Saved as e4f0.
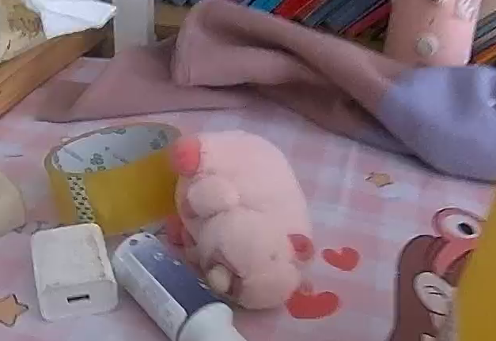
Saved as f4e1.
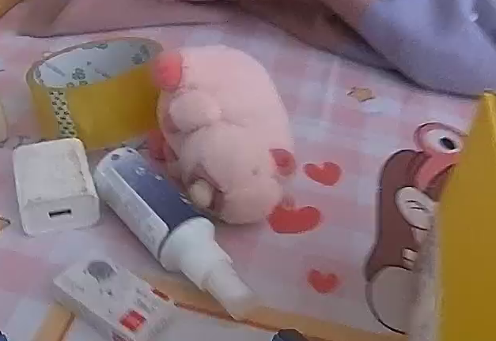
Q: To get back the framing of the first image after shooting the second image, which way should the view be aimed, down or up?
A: Up.
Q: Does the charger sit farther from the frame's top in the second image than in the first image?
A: No.
